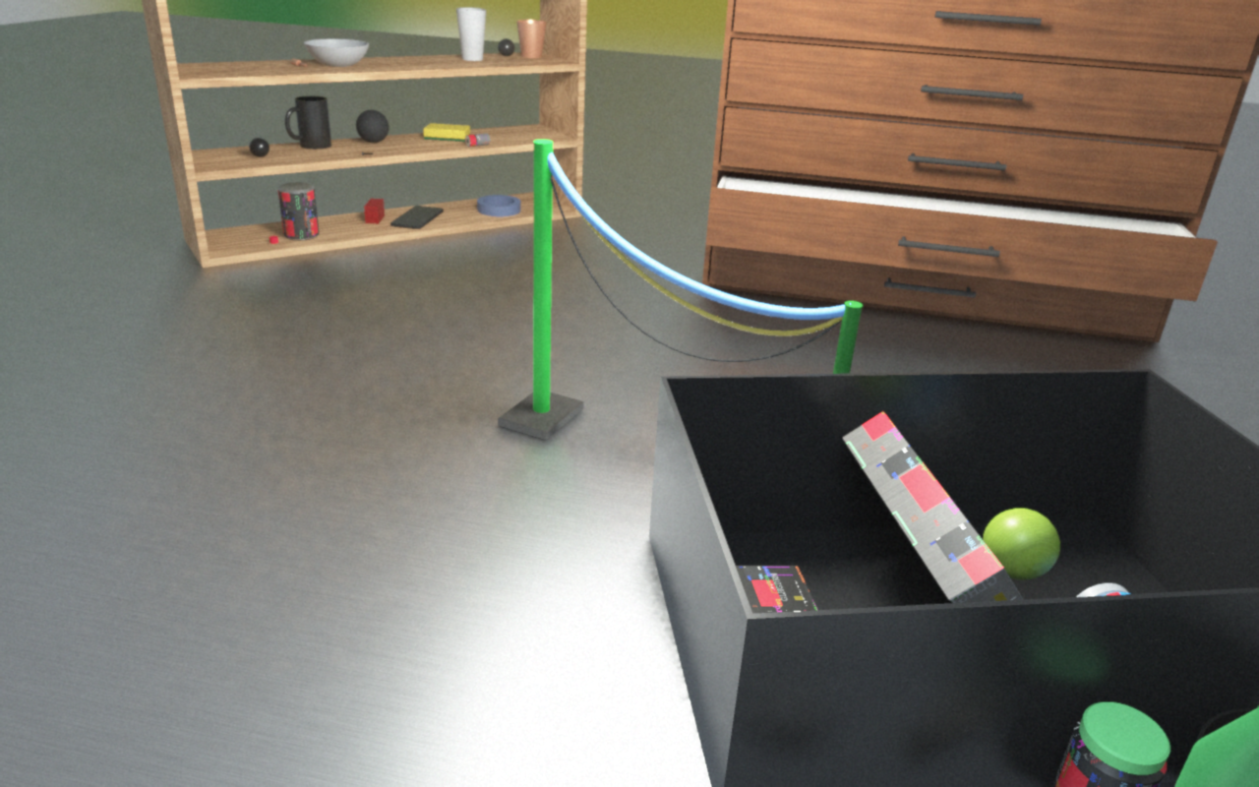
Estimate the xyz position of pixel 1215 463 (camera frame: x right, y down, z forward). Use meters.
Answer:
(0.640, 0.077, 1.006)

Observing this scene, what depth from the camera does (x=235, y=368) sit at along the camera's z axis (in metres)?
1.474

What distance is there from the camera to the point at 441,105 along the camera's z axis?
3.465 m

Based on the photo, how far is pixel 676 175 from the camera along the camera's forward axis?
8.887 feet

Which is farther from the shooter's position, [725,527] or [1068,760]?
[725,527]

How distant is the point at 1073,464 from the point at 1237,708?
0.403 metres

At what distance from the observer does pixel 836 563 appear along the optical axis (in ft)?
3.600

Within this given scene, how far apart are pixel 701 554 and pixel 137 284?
1417 millimetres

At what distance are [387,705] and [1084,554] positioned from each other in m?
0.841

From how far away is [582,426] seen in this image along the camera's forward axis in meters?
1.364

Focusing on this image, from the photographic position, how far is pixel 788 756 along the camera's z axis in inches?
29.72

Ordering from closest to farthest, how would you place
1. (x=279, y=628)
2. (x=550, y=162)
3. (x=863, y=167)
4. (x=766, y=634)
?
(x=766, y=634), (x=279, y=628), (x=550, y=162), (x=863, y=167)

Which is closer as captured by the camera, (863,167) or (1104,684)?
(1104,684)

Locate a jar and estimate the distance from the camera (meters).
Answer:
(1113, 750), 0.712 meters

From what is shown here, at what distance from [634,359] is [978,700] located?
36.31 inches

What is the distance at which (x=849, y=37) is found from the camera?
5.347ft

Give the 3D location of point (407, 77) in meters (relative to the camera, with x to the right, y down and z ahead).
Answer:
(-0.464, -0.661, 1.925)

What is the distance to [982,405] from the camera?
109.9cm
